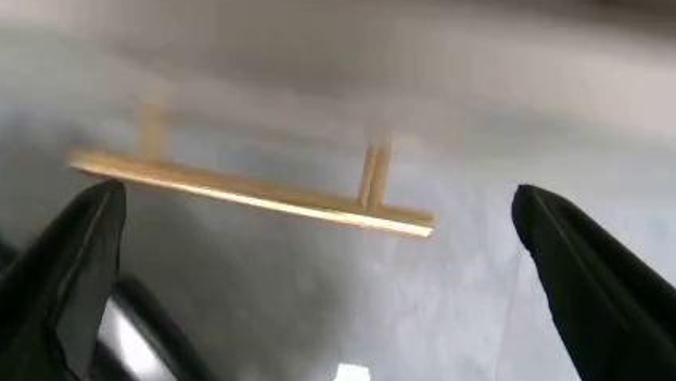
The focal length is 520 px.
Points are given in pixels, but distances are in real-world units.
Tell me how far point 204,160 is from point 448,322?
35.2cm

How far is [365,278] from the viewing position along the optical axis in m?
0.623

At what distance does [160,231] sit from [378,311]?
0.921ft

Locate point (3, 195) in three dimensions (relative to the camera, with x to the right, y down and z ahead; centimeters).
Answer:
(-41.4, 0.5, 60.4)

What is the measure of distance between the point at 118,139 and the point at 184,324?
24.1 cm

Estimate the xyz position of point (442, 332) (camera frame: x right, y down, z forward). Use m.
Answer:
(0.121, 0.168, 0.625)

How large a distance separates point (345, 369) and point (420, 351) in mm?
91

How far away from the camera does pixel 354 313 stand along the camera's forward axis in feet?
2.045

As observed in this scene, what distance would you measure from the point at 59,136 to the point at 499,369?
1.965 ft

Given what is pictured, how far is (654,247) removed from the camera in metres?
0.634

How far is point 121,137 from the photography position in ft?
2.026

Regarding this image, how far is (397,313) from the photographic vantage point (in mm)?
624

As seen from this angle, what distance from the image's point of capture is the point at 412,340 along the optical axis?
624 millimetres

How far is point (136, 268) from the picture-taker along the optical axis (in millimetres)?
615

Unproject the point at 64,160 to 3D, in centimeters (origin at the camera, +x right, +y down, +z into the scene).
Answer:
(-33.8, -3.8, 61.2)

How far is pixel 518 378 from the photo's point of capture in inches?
24.65

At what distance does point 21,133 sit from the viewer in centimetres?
60.6

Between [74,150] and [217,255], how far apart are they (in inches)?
8.64
